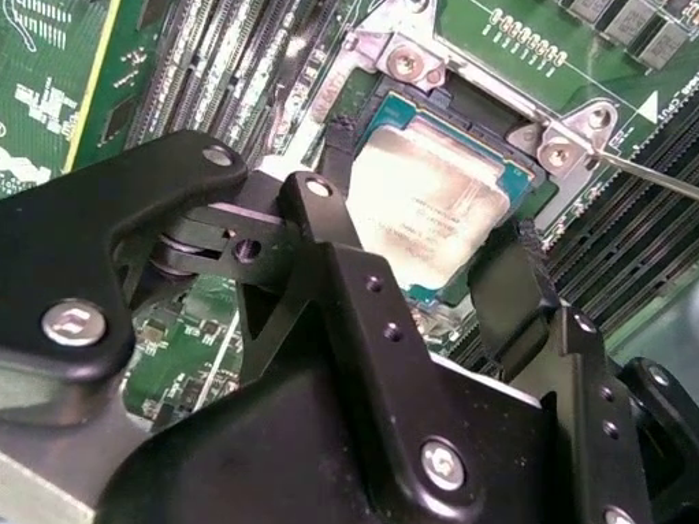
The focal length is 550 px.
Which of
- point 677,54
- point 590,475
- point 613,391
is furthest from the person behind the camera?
point 677,54

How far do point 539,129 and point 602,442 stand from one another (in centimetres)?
8.5

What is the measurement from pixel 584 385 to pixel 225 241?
6.8cm

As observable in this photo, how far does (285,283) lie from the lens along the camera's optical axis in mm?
110

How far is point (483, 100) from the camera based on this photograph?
135mm

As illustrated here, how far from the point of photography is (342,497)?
61mm

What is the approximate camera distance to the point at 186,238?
0.321 ft

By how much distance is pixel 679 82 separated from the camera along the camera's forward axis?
0.420 ft

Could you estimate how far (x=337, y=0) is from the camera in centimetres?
12.4

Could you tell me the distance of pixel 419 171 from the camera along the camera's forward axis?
139 millimetres

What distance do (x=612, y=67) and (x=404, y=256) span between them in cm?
7.2

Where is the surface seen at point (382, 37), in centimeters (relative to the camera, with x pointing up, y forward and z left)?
(5.4, 12.7, -0.8)

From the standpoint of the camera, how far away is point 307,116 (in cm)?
14.1

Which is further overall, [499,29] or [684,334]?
[684,334]

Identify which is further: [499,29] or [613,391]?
[499,29]

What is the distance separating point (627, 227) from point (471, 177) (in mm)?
51

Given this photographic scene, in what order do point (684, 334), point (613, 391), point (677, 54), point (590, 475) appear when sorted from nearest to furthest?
1. point (590, 475)
2. point (613, 391)
3. point (677, 54)
4. point (684, 334)

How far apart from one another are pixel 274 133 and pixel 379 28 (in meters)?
0.039

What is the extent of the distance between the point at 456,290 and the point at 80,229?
0.392 ft

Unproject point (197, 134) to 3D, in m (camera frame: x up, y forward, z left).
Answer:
(0.025, 0.106, 0.029)

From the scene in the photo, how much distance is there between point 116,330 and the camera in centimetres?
6.4

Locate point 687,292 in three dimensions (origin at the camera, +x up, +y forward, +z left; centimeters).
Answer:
(-1.0, 16.5, -10.7)

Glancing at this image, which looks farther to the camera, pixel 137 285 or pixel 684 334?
pixel 684 334
